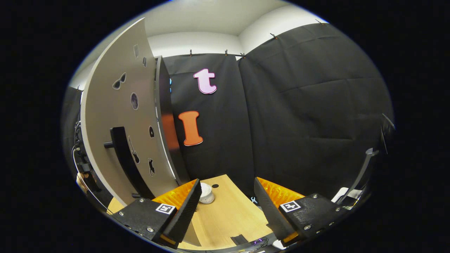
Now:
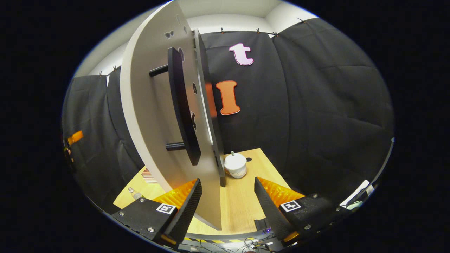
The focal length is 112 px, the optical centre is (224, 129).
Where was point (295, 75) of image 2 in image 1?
[256, 101]
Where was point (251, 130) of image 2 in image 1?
[215, 158]
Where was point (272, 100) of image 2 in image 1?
[234, 128]
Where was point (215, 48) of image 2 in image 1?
[180, 74]
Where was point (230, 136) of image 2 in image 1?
[195, 165]
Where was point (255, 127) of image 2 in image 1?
[218, 155]
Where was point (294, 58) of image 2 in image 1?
[256, 84]
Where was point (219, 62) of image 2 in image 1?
[183, 90]
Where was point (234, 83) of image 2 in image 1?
[196, 113]
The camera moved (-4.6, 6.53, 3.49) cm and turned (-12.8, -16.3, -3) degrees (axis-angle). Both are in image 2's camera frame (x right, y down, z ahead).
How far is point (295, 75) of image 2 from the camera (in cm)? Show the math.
Same point in image 1: (256, 101)
Lens distortion: too large to triangulate
Estimated depth: about 68.9 cm
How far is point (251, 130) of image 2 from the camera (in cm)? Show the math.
Same point in image 1: (215, 158)
Lens distortion: too large to triangulate
Estimated depth: about 99.5 cm
